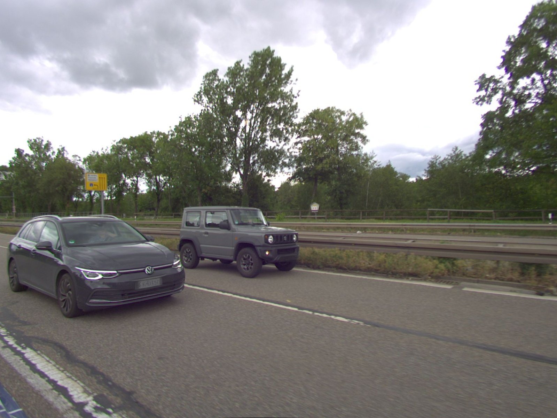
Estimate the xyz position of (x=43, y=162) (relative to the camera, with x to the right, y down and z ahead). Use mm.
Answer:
(-47548, -9225, 68071)

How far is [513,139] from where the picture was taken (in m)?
24.6

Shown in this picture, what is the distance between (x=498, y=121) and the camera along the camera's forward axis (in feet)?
92.4

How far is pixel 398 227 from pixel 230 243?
698 inches

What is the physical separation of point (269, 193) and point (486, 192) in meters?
26.4

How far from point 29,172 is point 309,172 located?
59011 millimetres

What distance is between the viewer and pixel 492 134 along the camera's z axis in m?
28.0

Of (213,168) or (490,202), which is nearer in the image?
(490,202)

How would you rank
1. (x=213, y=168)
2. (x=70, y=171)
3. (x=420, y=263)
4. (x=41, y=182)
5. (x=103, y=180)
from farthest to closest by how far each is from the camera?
(x=41, y=182) > (x=70, y=171) > (x=103, y=180) > (x=213, y=168) > (x=420, y=263)

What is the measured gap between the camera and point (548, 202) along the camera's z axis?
98.5 ft

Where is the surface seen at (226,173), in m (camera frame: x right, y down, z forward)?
(-6.90, -4.55, 45.19)

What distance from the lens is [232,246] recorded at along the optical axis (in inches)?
367

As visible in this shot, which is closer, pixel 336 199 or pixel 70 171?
pixel 336 199

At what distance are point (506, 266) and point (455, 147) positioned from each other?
1140 inches

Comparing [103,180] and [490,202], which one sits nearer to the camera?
[490,202]

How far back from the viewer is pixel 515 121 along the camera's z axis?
27.5 metres

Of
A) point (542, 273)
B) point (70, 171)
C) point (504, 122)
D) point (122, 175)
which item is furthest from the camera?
point (70, 171)

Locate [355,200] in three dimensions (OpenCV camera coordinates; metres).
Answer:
(8.46, -0.90, 38.82)

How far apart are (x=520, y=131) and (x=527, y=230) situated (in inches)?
381

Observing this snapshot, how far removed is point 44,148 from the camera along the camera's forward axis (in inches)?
2760

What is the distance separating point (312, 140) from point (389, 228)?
37.3 ft

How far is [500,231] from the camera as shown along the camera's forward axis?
21259 millimetres

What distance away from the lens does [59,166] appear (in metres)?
62.9
